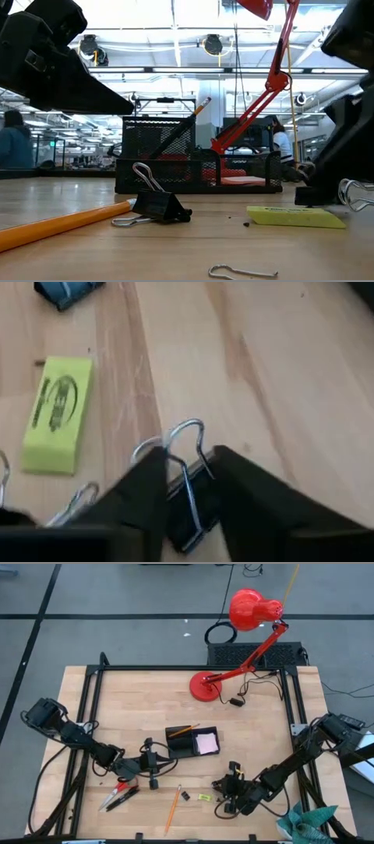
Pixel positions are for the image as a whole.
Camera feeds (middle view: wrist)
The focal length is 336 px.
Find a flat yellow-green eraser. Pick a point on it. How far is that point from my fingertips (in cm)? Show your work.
Where the fingertips would meet: pixel (188, 457), depth ≈ 10.9 cm
Flat yellow-green eraser: pixel (60, 411), depth ≈ 13.0 cm
Ahead = object depth - fingertip depth = 13.0 - 10.9 = 2.1 cm
Right of the fingertips ≈ -4.8 cm
Down from the fingertips ≈ -1.4 cm
Total distance = √(ahead² + right² + down²) = √(2.1² + (-4.8)² + (-1.4)²) = 5.4 cm
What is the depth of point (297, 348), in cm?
15.9
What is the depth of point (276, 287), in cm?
18.0
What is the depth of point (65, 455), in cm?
12.4
